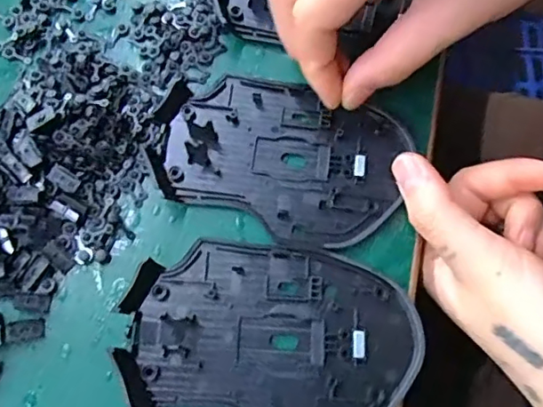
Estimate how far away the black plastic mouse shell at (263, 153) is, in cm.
24.9
